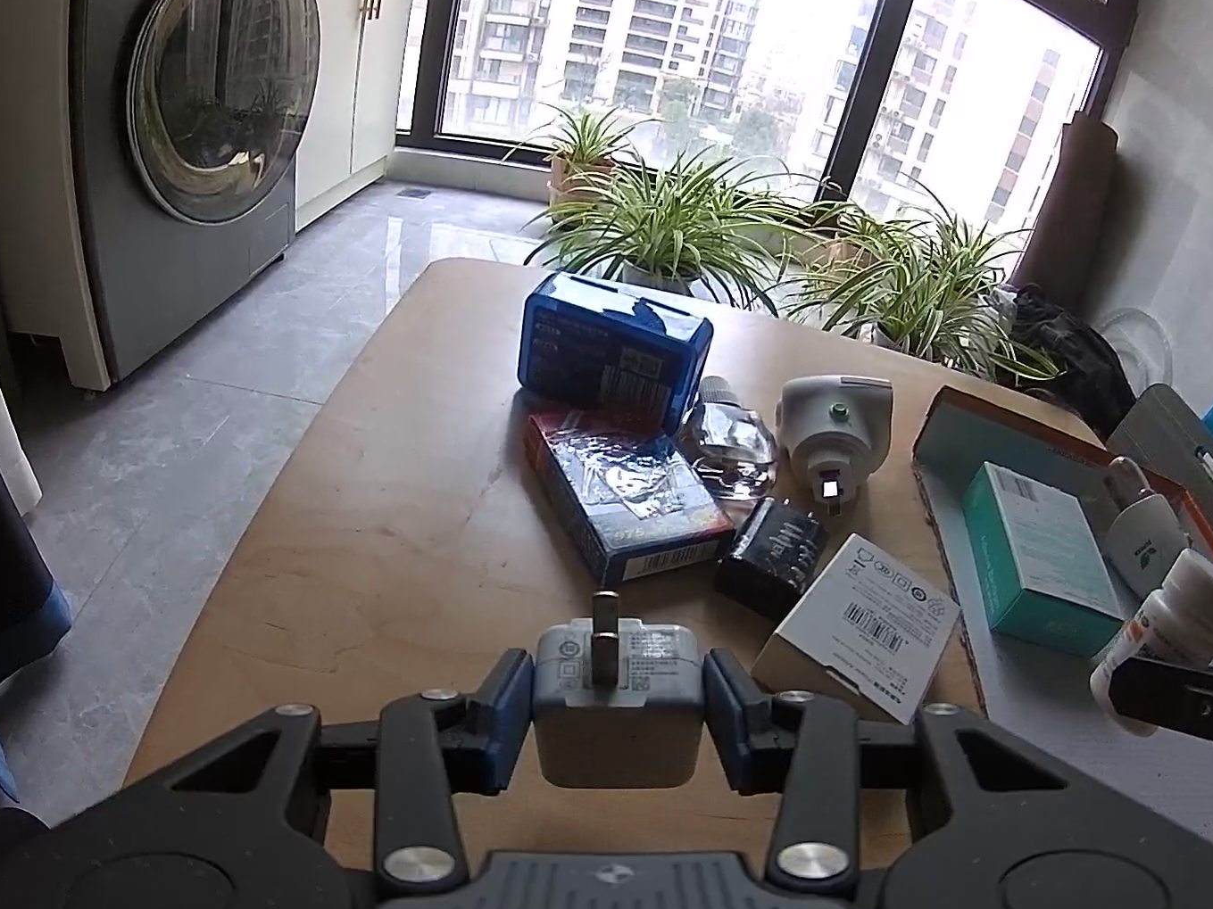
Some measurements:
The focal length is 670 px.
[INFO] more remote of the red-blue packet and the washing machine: washing machine
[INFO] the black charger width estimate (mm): 34
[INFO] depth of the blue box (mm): 302
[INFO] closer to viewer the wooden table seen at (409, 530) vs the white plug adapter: white plug adapter
